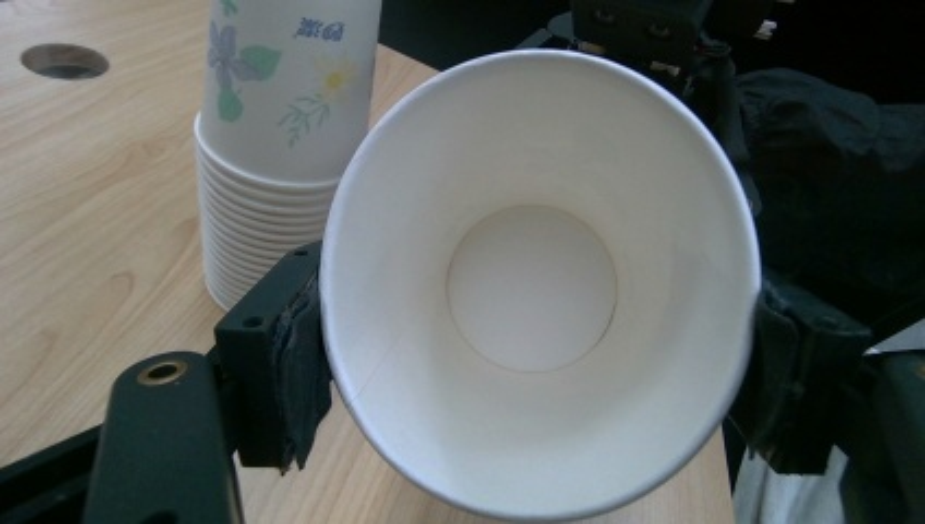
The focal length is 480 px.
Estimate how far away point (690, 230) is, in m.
0.090
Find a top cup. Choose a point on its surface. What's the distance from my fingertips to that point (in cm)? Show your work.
Where the fingertips would meet: pixel (504, 270), depth ≈ 11.2 cm
Top cup: pixel (284, 121), depth ≈ 17.0 cm
Ahead = object depth - fingertip depth = 17.0 - 11.2 = 5.8 cm
Right of the fingertips ≈ -7.4 cm
Down from the fingertips ≈ -5.3 cm
Total distance = sqrt(ahead^2 + right^2 + down^2) = sqrt(5.8^2 + (-7.4)^2 + (-5.3)^2) = 10.8 cm
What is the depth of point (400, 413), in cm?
8.6
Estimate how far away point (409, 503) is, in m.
0.212
